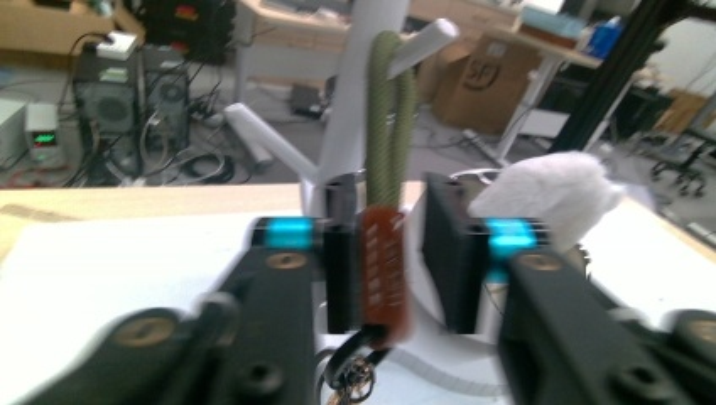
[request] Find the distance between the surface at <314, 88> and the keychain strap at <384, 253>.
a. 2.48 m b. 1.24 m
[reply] a.
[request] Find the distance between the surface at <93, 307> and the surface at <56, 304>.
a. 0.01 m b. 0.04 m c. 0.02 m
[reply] c.
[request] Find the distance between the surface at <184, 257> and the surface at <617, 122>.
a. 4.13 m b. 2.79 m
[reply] a.
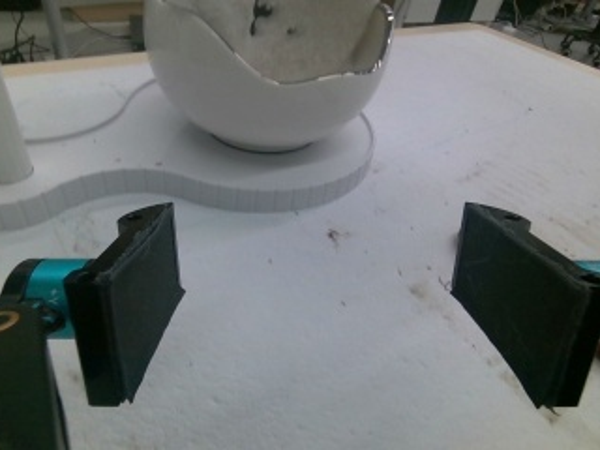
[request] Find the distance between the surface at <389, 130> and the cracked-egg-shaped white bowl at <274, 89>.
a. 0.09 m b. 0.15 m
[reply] b.
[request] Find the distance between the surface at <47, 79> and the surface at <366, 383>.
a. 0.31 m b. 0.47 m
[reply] a.
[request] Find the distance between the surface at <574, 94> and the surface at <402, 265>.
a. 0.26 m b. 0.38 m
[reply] b.
